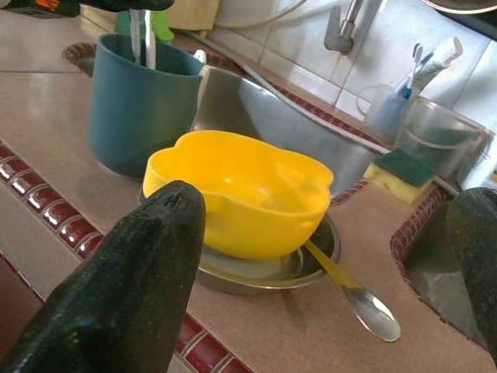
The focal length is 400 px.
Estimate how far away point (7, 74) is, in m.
0.396
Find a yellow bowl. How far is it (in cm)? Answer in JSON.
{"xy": [267, 195], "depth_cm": 31.1}
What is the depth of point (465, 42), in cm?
62.4
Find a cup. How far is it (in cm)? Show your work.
Location: (142, 106)
Edges: (92, 100), (194, 116)
Size in pixels = √((194 − 92)² + (116 − 100)²) = 103 px
Actual size ≈ 7.4 cm
Distance from the camera = focal length × actual size / size in pixels = 400 × 7.4 / 103 = 28.7 cm
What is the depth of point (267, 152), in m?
0.314
